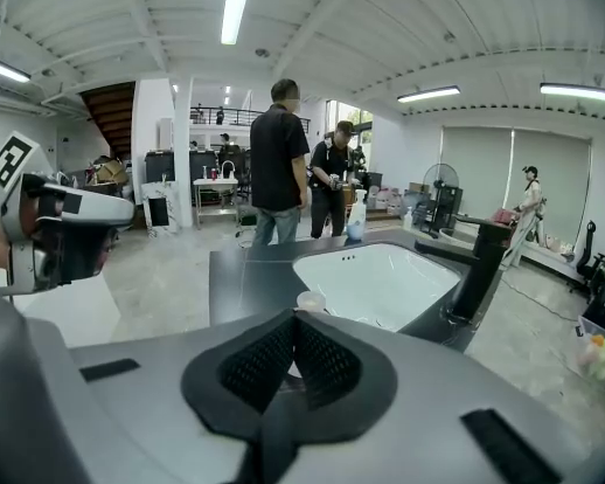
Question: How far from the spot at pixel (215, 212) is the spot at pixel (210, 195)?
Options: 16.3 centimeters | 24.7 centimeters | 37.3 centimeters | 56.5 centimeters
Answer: 56.5 centimeters

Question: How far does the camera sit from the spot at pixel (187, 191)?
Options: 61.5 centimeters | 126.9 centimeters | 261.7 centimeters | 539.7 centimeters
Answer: 261.7 centimeters

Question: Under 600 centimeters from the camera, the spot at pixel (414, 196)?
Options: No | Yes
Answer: Yes

